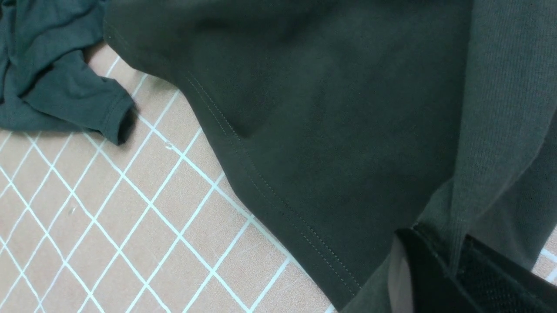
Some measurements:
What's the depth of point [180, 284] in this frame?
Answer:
It's 29.1 cm away.
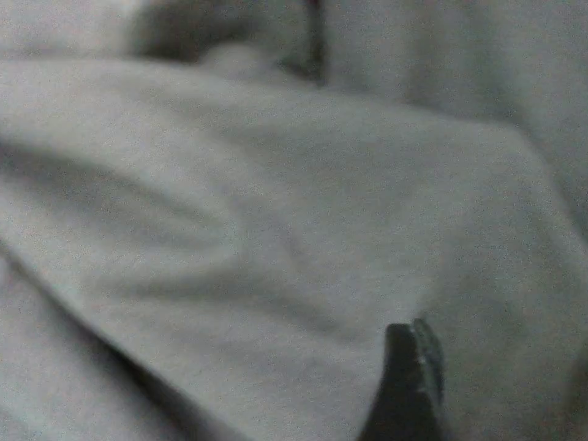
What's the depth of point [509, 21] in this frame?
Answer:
It's 16.5 cm away.
